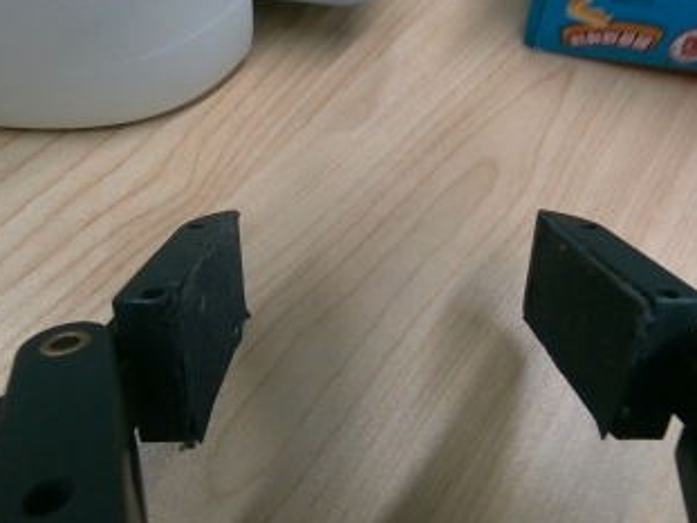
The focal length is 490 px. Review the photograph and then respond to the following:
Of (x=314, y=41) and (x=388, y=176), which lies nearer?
(x=388, y=176)

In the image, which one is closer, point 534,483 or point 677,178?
point 534,483

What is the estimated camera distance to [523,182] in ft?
0.429

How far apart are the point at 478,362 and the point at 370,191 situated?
5.1 centimetres

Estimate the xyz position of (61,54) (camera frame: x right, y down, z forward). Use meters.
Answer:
(-0.065, -0.047, 0.111)

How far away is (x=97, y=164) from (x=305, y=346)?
0.245 feet

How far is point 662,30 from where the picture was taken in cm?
13.8

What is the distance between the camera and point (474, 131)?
5.45 inches

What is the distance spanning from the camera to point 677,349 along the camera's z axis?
0.063 meters

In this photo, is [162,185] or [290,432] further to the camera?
[162,185]

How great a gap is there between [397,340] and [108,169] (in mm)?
87

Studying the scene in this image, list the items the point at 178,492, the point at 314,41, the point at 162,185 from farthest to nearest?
the point at 314,41 → the point at 162,185 → the point at 178,492

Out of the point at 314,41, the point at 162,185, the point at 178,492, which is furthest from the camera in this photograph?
the point at 314,41

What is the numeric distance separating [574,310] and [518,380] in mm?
32

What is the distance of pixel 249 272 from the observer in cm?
11.6

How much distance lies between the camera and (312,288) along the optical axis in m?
0.115

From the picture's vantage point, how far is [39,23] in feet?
0.340

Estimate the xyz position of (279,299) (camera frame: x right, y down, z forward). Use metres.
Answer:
(-0.016, 0.009, 0.113)

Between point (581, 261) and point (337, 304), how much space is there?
2.15 inches

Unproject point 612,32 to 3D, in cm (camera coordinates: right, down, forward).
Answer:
(7.9, -6.8, 14.3)

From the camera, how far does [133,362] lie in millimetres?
67

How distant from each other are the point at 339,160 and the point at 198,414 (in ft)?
0.262

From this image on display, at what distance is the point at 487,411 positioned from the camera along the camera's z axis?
10.3 cm
